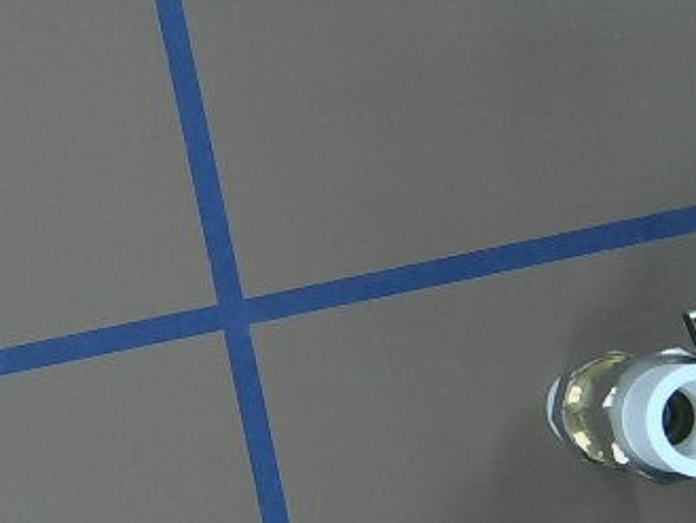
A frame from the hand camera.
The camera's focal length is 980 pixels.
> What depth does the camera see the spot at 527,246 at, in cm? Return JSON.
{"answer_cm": 39.1}
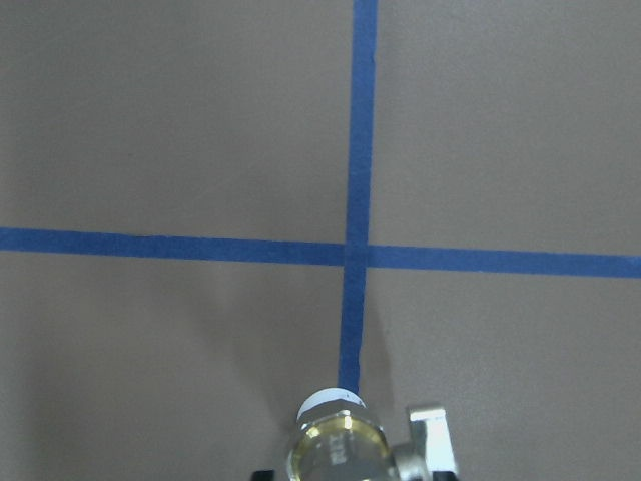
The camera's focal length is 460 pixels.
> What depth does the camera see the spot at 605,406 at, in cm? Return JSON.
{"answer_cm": 21.3}
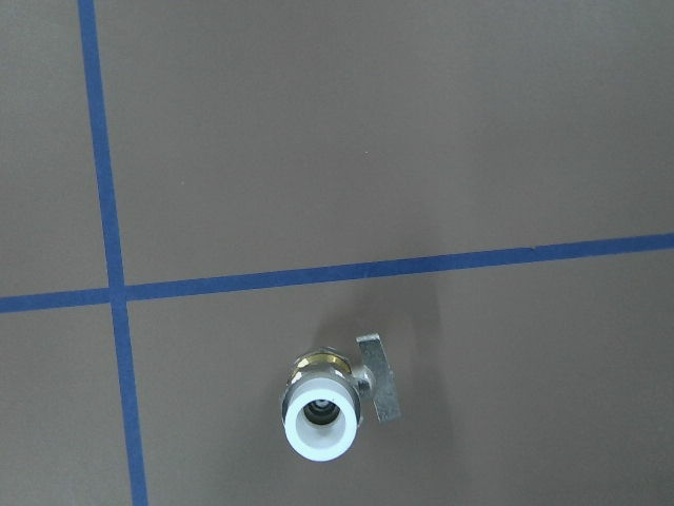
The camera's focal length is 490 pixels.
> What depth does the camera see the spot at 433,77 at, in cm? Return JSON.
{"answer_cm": 31.4}
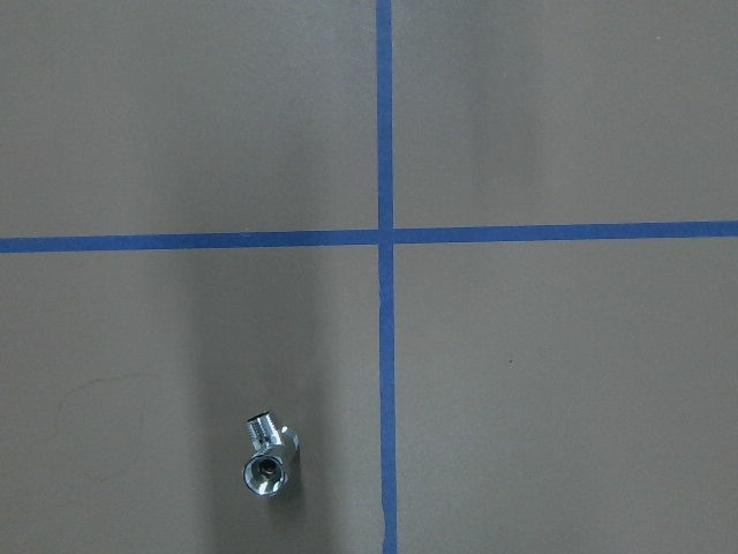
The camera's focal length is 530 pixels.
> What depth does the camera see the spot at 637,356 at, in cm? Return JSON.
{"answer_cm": 35.4}
